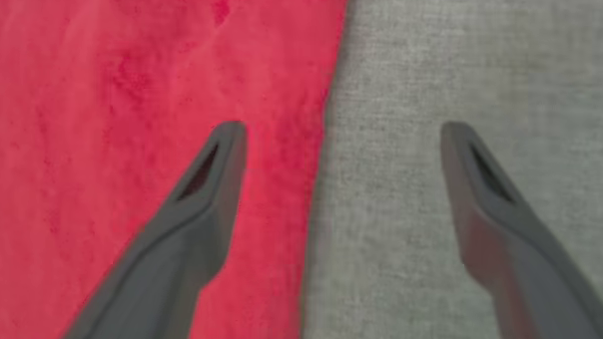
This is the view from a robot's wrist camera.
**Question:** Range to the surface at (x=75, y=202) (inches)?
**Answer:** Roughly 6.8 in from the viewpoint.

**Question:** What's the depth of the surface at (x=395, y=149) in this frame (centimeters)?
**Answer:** 14.6 cm, roughly.

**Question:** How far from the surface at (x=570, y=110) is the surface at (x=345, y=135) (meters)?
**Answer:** approx 0.066 m

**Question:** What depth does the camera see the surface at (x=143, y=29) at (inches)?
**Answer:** The surface at (x=143, y=29) sits about 6.6 in away.

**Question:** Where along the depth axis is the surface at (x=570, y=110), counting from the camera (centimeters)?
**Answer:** Maybe 13.4 cm.

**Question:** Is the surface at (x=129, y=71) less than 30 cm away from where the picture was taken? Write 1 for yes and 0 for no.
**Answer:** 1

